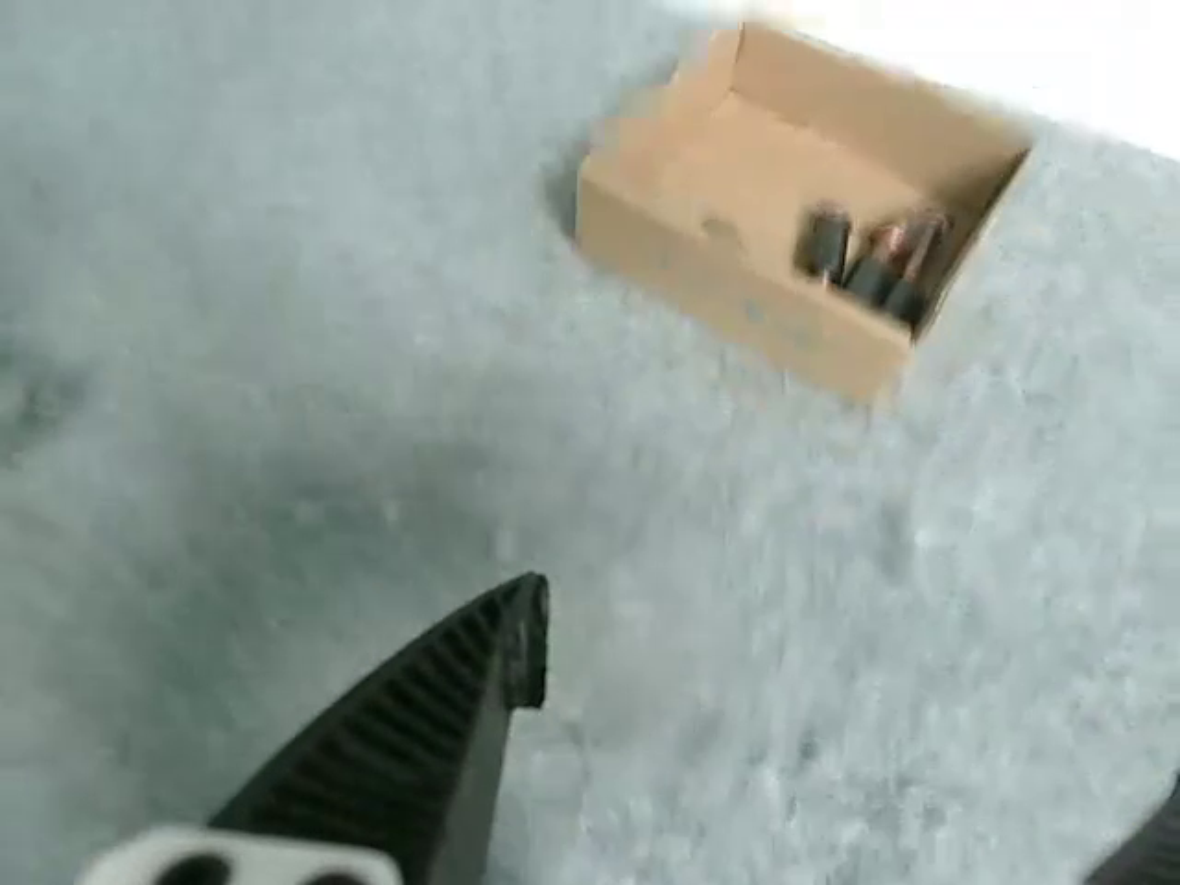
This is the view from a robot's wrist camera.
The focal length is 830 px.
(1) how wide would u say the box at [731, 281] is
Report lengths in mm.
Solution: approximately 162 mm
